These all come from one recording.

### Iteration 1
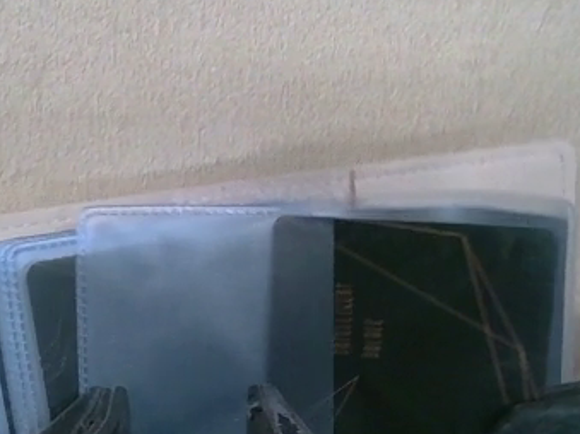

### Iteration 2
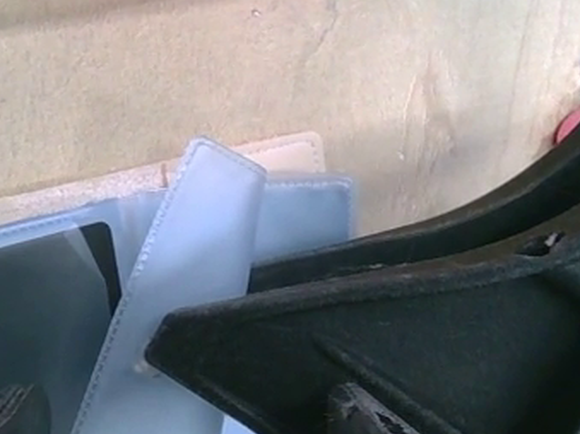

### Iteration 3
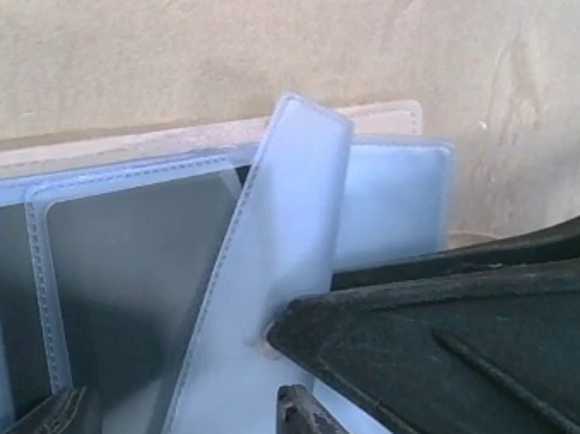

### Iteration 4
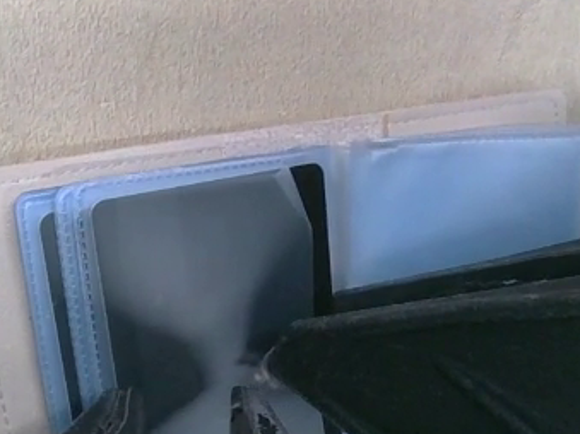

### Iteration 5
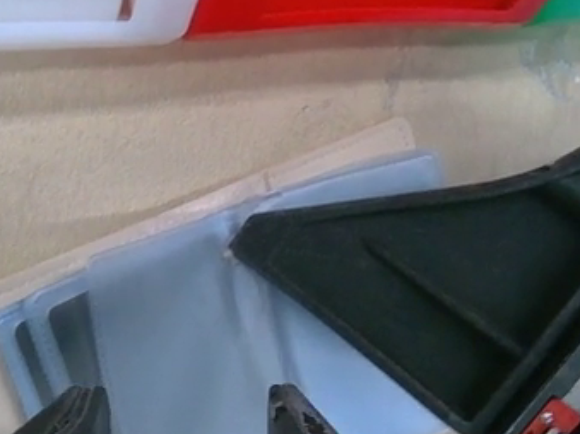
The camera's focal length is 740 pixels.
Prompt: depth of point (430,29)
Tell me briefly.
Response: Point (430,29) sits about 25.7 cm away.

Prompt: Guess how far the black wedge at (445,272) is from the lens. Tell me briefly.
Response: Approximately 18.7 cm.

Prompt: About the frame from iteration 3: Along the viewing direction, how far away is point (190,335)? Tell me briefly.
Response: Around 17.1 cm.

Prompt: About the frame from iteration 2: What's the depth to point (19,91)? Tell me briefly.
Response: Looks like 15.9 cm.

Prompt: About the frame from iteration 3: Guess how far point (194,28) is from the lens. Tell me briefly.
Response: 17.3 cm.

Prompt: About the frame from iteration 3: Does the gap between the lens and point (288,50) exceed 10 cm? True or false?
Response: True

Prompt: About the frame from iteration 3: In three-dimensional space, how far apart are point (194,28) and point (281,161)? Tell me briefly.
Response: My estimate is 3.7 cm.

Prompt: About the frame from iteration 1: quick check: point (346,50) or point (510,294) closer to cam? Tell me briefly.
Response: I'd say point (510,294).

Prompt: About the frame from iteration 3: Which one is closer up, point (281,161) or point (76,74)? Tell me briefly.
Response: Point (76,74).

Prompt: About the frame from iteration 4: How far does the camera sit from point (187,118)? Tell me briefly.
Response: Depth: 16.0 cm.

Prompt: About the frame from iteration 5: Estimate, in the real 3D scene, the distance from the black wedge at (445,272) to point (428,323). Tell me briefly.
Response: Roughly 1.4 cm in a straight line.

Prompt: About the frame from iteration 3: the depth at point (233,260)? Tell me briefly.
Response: Approximately 17.2 cm.

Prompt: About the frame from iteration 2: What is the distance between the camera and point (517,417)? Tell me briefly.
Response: Estimated at 14.6 cm.

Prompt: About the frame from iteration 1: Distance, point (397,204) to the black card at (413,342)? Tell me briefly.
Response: About 4.4 cm apart.

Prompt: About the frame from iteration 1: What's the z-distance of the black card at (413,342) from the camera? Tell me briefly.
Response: Roughly 15.2 cm from the viewpoint.

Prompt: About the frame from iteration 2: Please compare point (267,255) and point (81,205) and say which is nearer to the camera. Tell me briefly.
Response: Going with point (81,205).

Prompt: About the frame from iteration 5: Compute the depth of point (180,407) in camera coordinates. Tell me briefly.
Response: Approximately 20.1 cm.

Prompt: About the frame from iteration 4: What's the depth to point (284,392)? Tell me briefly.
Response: Roughly 17.0 cm.

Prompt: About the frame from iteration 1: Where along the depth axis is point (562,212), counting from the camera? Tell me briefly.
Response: The depth is 20.6 cm.

